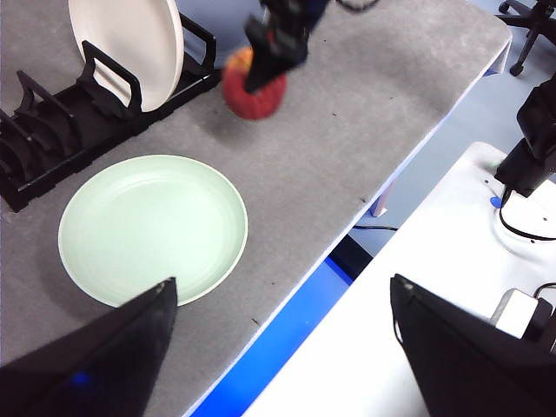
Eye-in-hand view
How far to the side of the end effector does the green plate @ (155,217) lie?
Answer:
15.4 centimetres left
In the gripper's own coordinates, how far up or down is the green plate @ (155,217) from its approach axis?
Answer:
10.2 centimetres down
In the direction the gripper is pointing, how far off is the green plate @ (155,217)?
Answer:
32.1 centimetres
